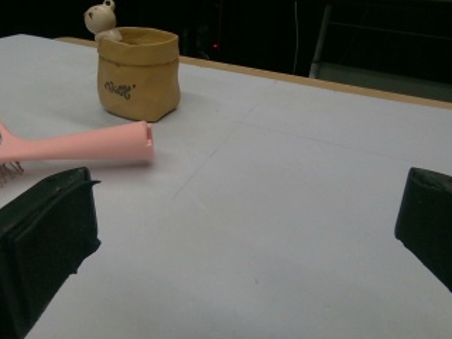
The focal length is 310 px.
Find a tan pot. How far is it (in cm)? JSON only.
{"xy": [136, 75], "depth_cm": 28.2}
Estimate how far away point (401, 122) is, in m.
0.34
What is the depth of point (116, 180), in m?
0.23
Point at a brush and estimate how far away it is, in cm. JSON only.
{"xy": [27, 144], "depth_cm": 21.8}
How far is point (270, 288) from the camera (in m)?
0.16
